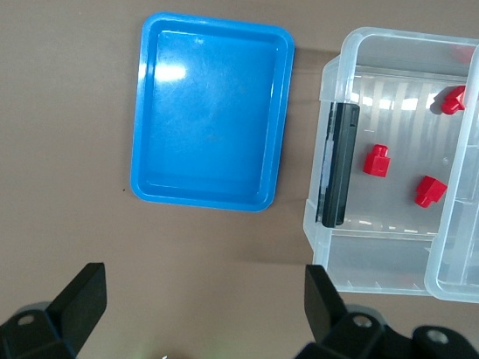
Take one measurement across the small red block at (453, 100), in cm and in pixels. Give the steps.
Actual size ≈ 4.4 cm
Edge pixels: (453, 90), (453, 113)
Apparent size = 113 − 90 = 23 px
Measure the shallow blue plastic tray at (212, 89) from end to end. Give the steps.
Actual size ≈ 33.0 cm
Edge pixels: (197, 205), (220, 19)
Apparent size = √((220 − 197)² + (205 − 19)²) = 187 px
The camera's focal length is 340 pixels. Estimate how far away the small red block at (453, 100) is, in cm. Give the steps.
Depth = focal length × actual size ÷ apparent size = 340 × 4.4 ÷ 23 = 65.0 cm
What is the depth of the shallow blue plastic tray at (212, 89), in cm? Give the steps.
Depth = focal length × actual size ÷ apparent size = 340 × 33.0 ÷ 187 = 60.0 cm
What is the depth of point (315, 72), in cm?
62.2
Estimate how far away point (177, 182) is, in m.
0.641
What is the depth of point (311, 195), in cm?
64.0
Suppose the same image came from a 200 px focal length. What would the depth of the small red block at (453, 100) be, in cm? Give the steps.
Depth = focal length × actual size ÷ apparent size = 200 × 4.4 ÷ 23 = 38.3 cm
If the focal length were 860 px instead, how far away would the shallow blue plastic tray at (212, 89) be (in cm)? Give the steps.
Depth = focal length × actual size ÷ apparent size = 860 × 33.0 ÷ 187 = 151.8 cm
